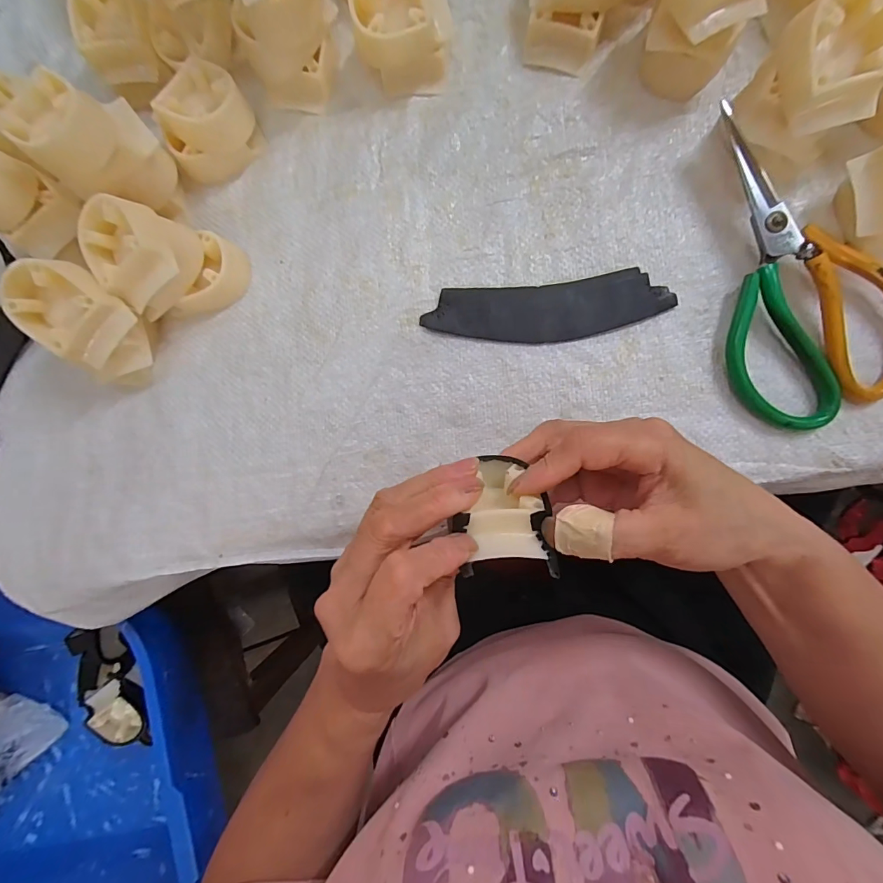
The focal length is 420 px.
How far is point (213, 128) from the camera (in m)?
0.271
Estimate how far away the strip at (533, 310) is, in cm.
27.8
